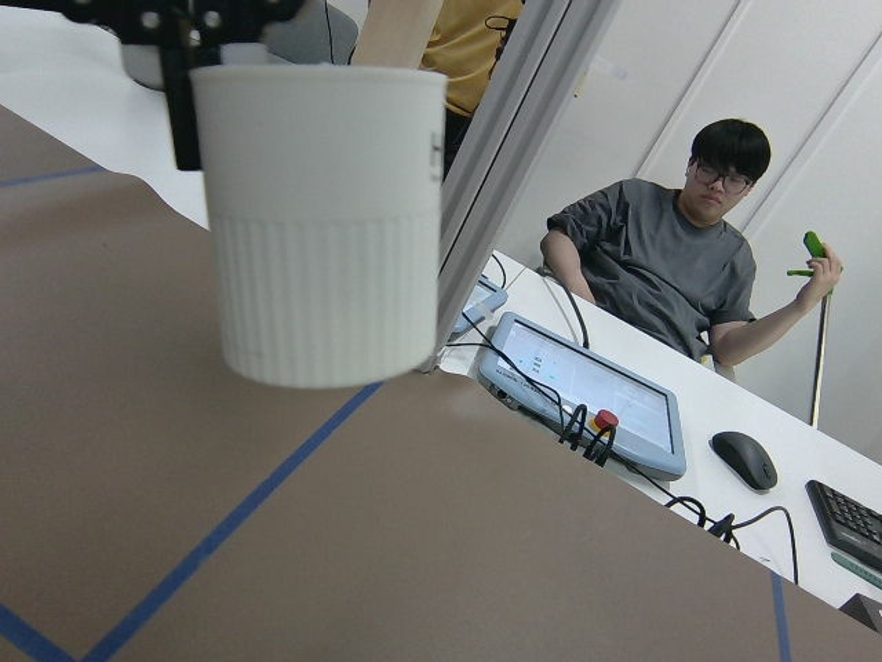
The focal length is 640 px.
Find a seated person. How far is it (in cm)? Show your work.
Position in the image: (674, 264)
Opposite edges: (644, 181), (748, 358)
Size in the image = sqrt((748 - 644)**2 + (358 - 181)**2) = 205 px
Real size ~ 54.8 cm
Distance from the camera = focal length * real size / size in the image = 640 * 54.8 / 205 = 171.1 cm
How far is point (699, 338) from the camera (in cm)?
172.4
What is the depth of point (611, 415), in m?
0.817
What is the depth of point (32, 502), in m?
0.354
